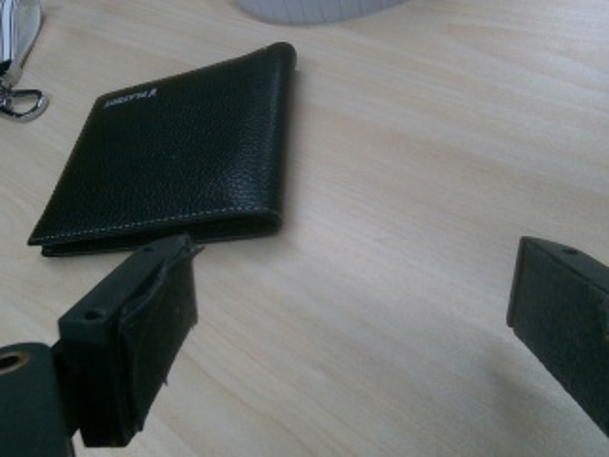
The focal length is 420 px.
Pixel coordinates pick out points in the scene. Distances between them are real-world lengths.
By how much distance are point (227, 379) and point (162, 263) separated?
0.07 meters

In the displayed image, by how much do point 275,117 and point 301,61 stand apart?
5.2 centimetres

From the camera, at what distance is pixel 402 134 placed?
17.0 centimetres

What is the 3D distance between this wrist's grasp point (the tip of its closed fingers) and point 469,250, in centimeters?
5.2

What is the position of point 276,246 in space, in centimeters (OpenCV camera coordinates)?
(-1.1, 0.7, 16.1)

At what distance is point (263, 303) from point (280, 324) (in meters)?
0.01

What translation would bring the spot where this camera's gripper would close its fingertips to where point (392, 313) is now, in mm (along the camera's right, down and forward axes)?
(18, 22, 24)

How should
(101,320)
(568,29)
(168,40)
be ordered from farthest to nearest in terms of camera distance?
(168,40), (568,29), (101,320)

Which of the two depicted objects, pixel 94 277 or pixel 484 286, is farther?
pixel 94 277

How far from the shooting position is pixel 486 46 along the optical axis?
18.1cm

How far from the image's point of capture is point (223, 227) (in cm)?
16.5

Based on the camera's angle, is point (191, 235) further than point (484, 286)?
Yes

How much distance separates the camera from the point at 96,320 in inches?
2.46

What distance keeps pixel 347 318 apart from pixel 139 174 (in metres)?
0.11

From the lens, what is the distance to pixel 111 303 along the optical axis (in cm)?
6.7

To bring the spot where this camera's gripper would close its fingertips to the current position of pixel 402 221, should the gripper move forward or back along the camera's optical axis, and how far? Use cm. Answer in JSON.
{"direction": "forward", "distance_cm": 3.9}

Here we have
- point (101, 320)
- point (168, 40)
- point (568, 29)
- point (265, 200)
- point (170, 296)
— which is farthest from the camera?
point (168, 40)

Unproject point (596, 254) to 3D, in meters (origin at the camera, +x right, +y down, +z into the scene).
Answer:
(0.092, 0.008, 0.127)

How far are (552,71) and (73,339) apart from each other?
189mm

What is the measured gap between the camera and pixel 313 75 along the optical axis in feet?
0.67

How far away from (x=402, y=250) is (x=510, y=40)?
0.366 feet

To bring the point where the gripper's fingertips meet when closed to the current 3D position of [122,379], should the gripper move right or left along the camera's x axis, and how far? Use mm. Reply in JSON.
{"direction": "left", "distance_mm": 40}

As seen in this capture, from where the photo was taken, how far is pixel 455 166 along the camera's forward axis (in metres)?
0.16

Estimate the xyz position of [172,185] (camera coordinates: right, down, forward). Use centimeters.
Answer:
(-5.4, -1.7, 16.9)

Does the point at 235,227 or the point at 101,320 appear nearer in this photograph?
the point at 101,320

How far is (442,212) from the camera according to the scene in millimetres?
149

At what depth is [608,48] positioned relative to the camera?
16.3 centimetres
